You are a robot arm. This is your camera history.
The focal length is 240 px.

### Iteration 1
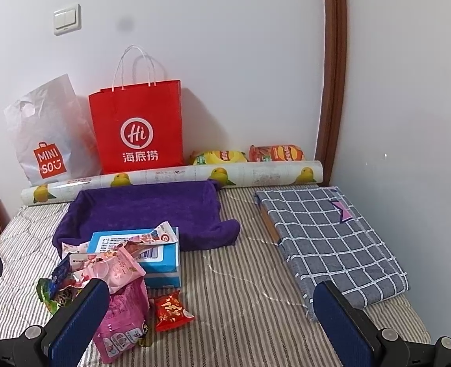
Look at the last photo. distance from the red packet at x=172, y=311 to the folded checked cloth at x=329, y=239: 12.6 inches
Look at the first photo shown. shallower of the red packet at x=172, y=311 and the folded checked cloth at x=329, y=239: The red packet

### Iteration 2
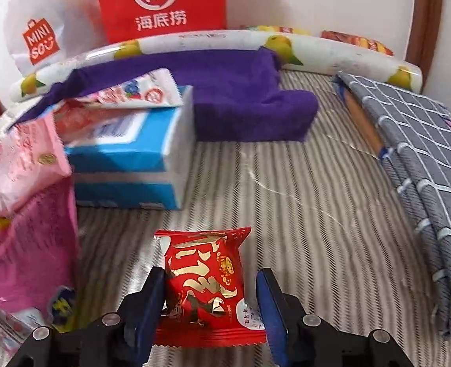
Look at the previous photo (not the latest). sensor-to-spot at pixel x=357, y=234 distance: 17.8 inches

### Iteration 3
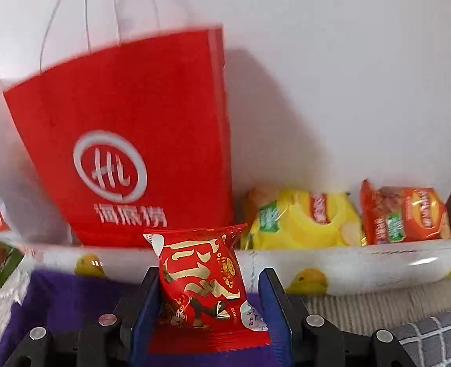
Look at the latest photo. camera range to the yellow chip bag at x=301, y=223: 11.7 inches

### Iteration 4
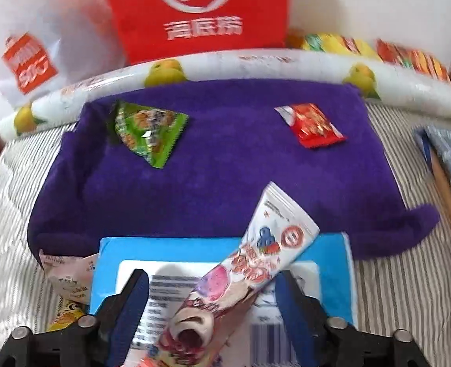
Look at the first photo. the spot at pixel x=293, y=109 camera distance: 29.5 inches
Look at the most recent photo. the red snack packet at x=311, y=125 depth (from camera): 9.6 inches
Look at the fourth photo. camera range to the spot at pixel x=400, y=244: 5.8 inches
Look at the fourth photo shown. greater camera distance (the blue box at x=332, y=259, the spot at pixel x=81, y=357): The blue box at x=332, y=259
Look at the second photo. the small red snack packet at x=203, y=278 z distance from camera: 4.0 inches
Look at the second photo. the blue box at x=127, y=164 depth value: 5.6 inches
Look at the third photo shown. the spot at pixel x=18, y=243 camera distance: 10.3 inches
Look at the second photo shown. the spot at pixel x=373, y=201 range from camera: 7.3 inches
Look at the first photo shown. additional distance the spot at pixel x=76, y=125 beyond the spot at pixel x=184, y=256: 4.4 inches
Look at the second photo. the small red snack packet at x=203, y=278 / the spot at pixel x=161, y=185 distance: 2.9 inches
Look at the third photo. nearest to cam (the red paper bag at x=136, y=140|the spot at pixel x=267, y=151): The red paper bag at x=136, y=140
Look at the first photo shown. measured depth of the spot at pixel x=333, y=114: 28.6 inches
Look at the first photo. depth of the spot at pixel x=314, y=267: 14.4 inches
